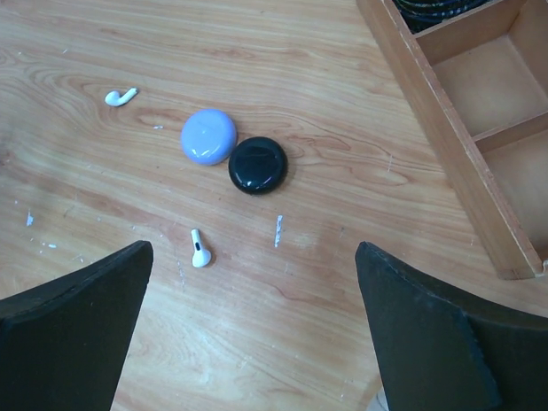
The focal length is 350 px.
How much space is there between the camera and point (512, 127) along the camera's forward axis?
21.6cm

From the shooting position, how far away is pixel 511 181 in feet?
0.812

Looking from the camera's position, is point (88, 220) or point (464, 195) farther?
point (88, 220)

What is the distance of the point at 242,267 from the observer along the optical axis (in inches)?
10.97

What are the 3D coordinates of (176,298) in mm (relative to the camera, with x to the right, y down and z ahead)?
(-81, 77, 285)

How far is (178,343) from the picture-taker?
27.6 cm

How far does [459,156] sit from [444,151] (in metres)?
0.022

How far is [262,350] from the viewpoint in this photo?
0.261m

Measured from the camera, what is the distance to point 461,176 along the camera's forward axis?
23.6 cm

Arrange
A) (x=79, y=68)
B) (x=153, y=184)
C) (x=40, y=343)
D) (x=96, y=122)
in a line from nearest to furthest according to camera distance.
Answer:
(x=40, y=343) < (x=153, y=184) < (x=96, y=122) < (x=79, y=68)

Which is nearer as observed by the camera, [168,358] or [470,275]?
[470,275]

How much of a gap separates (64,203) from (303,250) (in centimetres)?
23.9

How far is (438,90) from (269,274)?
17.8cm

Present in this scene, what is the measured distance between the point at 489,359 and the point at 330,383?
0.209m

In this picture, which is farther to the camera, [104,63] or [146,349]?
[104,63]

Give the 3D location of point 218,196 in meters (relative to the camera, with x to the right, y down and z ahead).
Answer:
(-0.048, -0.008, 0.298)

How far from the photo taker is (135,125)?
1.095 feet

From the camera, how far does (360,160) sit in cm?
27.8

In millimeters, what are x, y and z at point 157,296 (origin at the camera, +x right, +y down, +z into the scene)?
(-99, 77, 289)

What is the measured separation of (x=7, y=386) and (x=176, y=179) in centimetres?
25.3

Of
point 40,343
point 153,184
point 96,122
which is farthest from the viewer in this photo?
point 96,122

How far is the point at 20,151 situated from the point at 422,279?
41.3cm

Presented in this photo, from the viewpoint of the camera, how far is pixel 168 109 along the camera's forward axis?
33.0 centimetres
